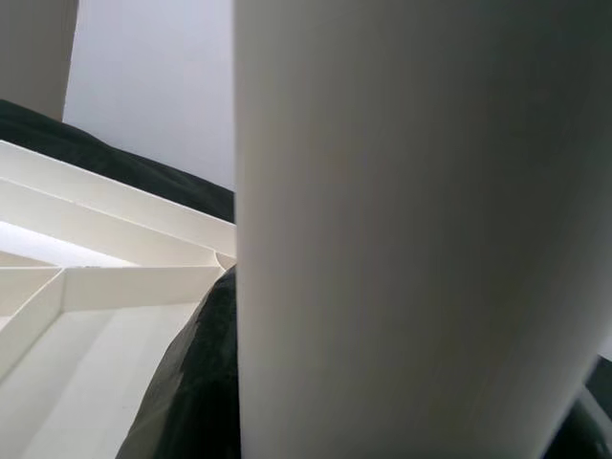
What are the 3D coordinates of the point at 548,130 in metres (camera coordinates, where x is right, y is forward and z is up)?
(0.028, 0.045, 0.011)

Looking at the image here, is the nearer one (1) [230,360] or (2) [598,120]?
(2) [598,120]

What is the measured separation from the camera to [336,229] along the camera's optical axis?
0.169 ft

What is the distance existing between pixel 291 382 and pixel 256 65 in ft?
0.155

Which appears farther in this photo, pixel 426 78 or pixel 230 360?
pixel 230 360

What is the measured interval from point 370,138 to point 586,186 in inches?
1.08

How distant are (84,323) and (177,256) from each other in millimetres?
87

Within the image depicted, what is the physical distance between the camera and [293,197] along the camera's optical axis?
0.173 ft

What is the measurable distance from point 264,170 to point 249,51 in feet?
0.050

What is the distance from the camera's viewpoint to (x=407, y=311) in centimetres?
5.4

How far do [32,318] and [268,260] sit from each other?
0.785ft

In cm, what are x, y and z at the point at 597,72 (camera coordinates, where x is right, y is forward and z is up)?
(3.2, 4.3, 1.7)

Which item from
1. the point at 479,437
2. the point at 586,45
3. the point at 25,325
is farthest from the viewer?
the point at 25,325

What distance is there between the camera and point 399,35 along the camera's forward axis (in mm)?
43

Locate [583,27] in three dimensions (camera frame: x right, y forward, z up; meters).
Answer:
(0.030, 0.041, 0.021)

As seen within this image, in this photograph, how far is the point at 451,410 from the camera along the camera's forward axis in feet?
0.201

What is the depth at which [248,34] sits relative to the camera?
0.160 ft

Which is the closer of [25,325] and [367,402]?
[367,402]

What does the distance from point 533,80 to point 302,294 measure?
0.039 metres

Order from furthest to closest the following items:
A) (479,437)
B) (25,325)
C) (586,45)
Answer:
(25,325), (479,437), (586,45)

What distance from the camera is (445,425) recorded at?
0.062 m

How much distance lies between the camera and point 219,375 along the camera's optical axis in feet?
0.211

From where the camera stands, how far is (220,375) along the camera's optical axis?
6.4cm
